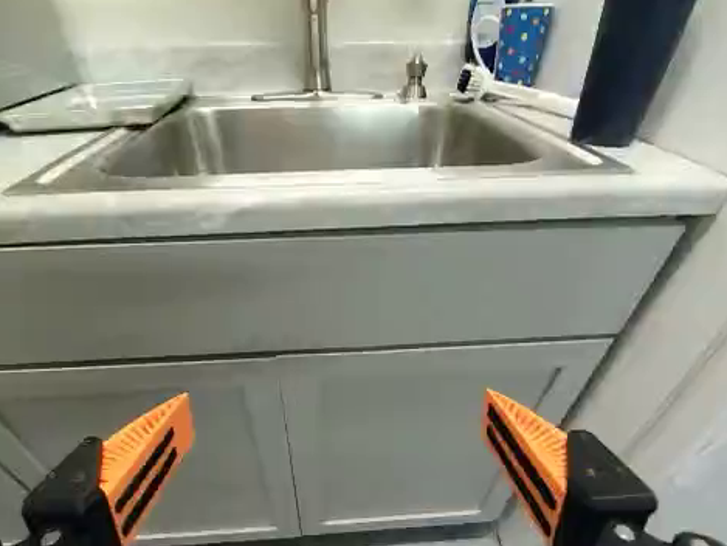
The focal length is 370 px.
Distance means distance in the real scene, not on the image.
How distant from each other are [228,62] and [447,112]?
0.454m

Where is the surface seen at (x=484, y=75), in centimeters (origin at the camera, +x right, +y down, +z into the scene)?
(21.5, -35.2, 73.2)

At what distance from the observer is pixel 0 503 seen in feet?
1.863

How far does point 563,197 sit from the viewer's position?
0.387 metres

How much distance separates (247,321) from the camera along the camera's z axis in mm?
415

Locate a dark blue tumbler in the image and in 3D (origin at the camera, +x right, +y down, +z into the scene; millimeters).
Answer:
(636,58), at (288, -225, 440)

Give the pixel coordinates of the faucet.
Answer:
[315,25]

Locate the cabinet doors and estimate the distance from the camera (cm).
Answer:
[444,452], 65.1 cm

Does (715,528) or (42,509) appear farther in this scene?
(715,528)

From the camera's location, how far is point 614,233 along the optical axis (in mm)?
416

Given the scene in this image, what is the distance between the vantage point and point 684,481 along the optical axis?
0.468 m

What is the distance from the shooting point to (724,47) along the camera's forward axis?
16.53 inches

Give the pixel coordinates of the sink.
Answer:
(320, 176)

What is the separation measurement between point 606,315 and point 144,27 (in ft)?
3.156

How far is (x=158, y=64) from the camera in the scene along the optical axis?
0.776 m

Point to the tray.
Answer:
(96, 104)

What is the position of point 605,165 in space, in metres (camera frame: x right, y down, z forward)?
(0.253, -0.111, 0.425)

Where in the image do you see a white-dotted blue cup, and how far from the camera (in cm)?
(521, 41), 71.5 cm

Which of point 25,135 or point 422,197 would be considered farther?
point 25,135

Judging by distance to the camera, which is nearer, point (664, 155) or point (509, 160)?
point (664, 155)

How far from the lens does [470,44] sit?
2.681ft

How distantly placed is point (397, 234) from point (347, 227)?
0.051m

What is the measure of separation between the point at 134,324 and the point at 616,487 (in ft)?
1.445
